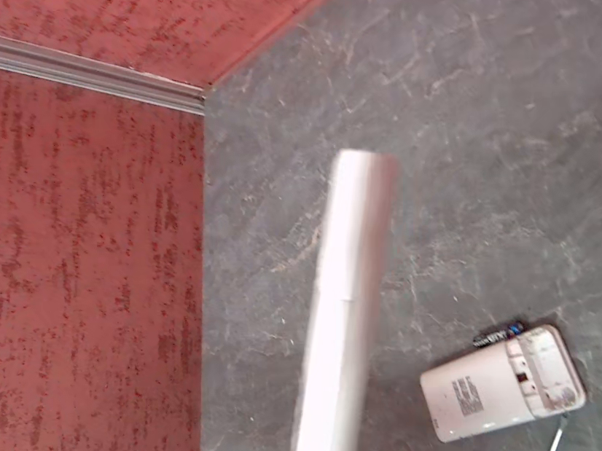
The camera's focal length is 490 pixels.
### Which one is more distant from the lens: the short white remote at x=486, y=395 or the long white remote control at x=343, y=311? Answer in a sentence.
Checking the short white remote at x=486, y=395 against the long white remote control at x=343, y=311, the farther from the camera turns out to be the short white remote.

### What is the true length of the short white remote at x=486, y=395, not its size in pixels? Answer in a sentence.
Physically, the short white remote at x=486, y=395 is about 12.5 centimeters in length.

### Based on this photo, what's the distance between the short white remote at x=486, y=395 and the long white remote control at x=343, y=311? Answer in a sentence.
A string stretched from the short white remote at x=486, y=395 to the long white remote control at x=343, y=311 would measure 29.7 centimeters.

